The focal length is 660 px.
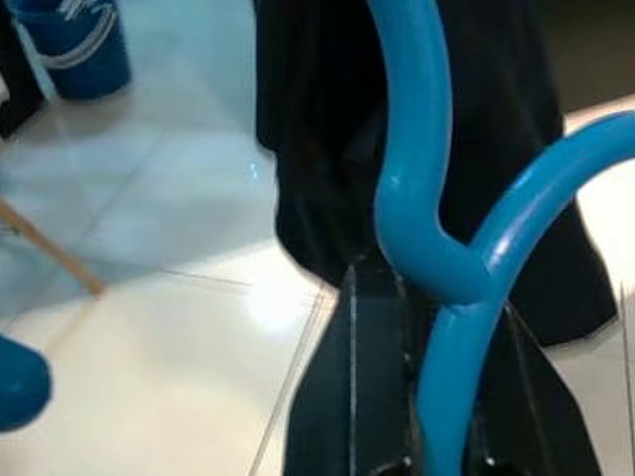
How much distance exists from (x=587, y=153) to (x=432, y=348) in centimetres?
2.9

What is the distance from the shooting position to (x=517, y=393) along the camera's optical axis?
0.224 feet

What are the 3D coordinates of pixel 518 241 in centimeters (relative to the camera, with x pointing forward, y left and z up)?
(7.2, -2.2, 0.0)

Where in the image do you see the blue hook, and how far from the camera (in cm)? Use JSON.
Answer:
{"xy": [387, 38], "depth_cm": 6.2}

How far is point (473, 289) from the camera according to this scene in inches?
2.74

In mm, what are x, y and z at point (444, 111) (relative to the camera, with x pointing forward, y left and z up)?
(63, -12, 12)

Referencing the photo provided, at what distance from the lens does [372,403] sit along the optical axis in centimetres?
6.6

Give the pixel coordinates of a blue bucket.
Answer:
[85,38]

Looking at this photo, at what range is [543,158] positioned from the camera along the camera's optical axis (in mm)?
75

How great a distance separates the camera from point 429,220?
66 mm

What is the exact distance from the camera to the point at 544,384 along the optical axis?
7.0cm

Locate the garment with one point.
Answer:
(489,70)

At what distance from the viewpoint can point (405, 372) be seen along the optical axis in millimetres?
68

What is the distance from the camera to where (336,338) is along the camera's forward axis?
7.3cm
